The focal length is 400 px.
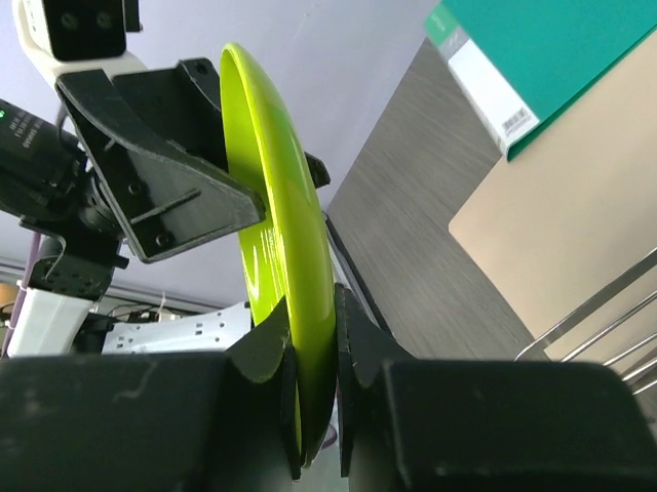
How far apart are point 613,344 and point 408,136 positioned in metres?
0.391

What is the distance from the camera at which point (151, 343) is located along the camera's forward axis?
0.481m

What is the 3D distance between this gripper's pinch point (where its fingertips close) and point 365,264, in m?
0.440

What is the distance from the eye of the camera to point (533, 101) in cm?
39.5

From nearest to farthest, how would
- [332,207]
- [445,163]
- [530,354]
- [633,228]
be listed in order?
[633,228], [530,354], [445,163], [332,207]

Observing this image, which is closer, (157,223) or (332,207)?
(157,223)

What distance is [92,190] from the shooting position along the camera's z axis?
26.2cm

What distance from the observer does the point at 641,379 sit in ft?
0.884

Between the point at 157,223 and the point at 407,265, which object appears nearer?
the point at 157,223

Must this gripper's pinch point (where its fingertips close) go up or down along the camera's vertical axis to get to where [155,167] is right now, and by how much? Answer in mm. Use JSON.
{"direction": "up", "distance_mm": 55}

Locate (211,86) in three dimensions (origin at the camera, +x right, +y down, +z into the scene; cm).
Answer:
(-7.1, -9.5, 23.9)

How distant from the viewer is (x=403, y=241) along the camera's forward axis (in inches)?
20.71

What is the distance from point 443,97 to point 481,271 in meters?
0.259

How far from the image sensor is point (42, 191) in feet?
0.843

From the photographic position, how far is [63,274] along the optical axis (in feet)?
1.031

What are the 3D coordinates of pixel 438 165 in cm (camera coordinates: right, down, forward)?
(13.8, -10.1, 50.8)

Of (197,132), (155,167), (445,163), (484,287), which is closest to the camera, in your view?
(155,167)

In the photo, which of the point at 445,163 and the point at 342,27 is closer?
the point at 445,163

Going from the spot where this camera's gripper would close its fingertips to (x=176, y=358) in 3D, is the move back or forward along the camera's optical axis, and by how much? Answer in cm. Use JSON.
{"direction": "back", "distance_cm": 11.5}

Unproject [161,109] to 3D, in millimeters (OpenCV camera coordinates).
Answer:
(-96, -78, 229)

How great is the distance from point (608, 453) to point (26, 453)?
4.3 cm

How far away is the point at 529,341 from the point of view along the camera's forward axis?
344mm

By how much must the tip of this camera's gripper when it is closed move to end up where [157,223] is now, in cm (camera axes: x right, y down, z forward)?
(-8.5, -2.9, 5.3)

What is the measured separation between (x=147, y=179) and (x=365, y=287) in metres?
0.411

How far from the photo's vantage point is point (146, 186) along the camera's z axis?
198 mm

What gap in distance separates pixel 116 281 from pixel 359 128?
0.543 meters

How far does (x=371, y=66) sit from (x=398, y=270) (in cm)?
34.4
